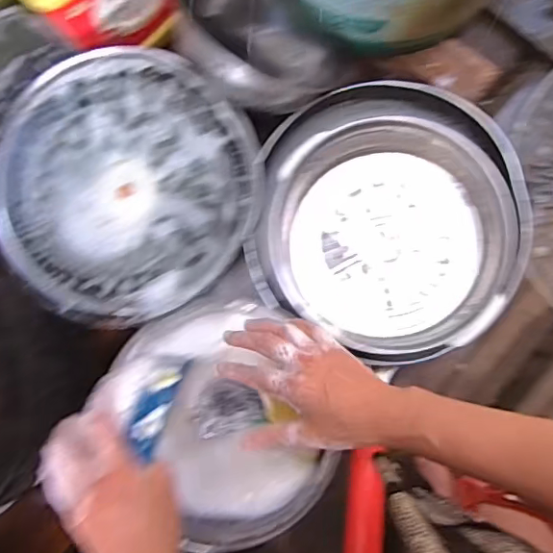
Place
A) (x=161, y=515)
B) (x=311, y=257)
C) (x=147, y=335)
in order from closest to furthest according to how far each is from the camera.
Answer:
(x=161, y=515), (x=147, y=335), (x=311, y=257)

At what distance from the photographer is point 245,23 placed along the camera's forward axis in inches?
22.69

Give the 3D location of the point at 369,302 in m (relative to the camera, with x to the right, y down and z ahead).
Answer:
(0.103, 0.026, 0.574)

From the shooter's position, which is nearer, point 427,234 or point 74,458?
point 74,458

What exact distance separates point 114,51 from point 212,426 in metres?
0.389

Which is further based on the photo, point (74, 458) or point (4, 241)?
point (4, 241)

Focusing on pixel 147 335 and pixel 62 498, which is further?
pixel 147 335

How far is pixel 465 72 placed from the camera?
56.1 centimetres

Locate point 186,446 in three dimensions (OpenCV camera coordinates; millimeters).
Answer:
(-84, 163, 538)

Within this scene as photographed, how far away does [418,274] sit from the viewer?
0.573 metres

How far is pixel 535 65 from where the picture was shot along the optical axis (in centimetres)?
58.0

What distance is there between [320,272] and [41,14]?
0.360 meters

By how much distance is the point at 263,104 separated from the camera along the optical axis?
51.1 cm

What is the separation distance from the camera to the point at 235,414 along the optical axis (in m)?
0.525

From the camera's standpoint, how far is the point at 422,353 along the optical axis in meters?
0.503

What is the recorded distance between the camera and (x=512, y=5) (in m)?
0.557

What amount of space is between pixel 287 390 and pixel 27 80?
0.386m

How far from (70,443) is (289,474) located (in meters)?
0.228

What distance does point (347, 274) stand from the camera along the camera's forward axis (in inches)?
22.95

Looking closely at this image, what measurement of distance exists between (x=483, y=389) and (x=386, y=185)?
0.795 feet

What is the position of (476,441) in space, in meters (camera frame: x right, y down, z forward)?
(0.135, 0.109, 0.356)

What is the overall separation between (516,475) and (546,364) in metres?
0.262

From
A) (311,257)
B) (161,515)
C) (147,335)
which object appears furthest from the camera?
(311,257)
